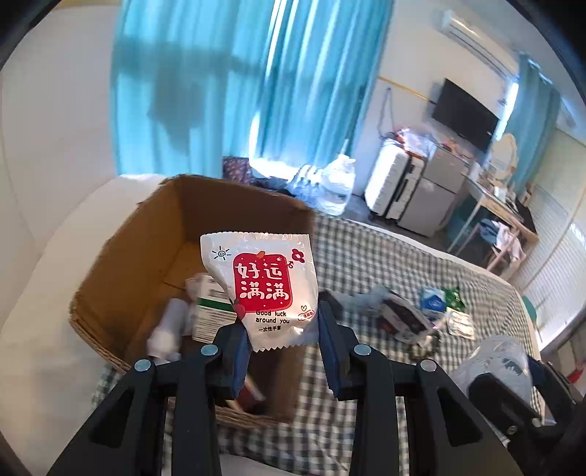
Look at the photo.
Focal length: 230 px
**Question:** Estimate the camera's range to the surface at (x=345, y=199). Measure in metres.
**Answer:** 1.605 m

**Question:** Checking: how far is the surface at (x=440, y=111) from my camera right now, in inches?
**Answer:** 50.7 in

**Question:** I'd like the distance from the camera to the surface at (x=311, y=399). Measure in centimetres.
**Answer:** 25.9 cm

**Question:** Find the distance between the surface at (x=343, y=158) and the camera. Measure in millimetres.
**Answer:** 1463 mm

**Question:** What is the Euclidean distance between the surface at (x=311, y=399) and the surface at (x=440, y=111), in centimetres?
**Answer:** 214.0 cm

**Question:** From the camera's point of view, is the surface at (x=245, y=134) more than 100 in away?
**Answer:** no

